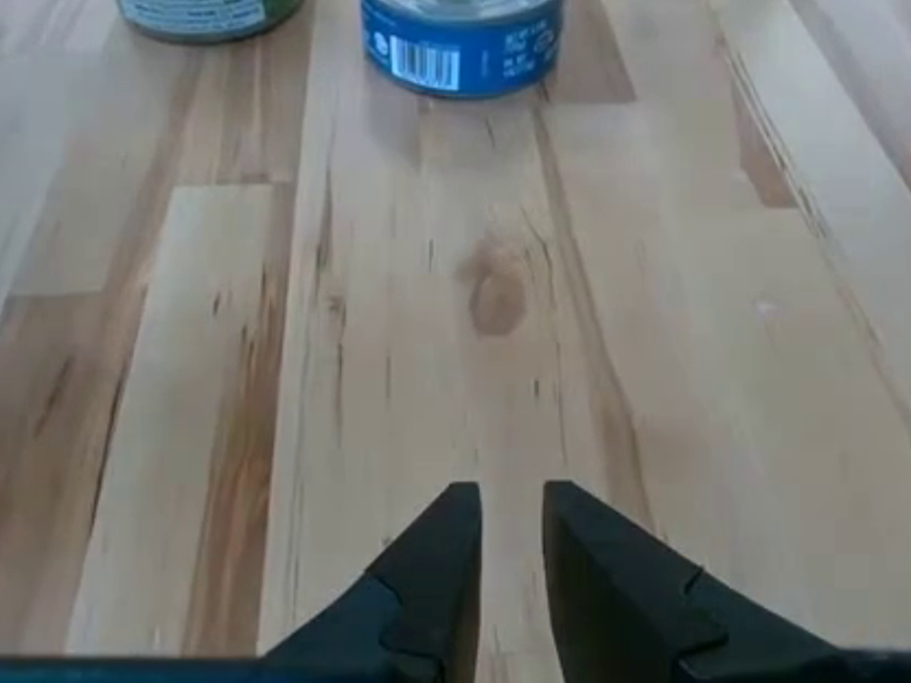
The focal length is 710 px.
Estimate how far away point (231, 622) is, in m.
0.164
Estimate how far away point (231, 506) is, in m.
0.181
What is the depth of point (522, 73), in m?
0.278
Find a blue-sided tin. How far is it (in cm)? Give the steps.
Pixel: (460, 44)
Opposite edges: (364, 44), (557, 44)
Size in pixels = 557 - 364 = 193 px
Real size ≈ 7.7 cm
Depth = focal length * real size / size in pixels = 710 * 7.7 / 193 = 28.3 cm
